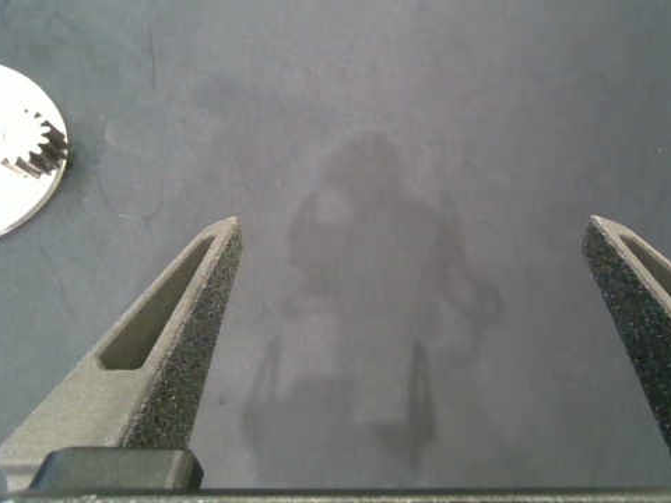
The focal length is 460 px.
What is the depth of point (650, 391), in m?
0.096
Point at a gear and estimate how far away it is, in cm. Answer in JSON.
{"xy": [24, 144], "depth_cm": 29.1}
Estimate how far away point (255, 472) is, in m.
0.297
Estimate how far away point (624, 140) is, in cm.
39.8
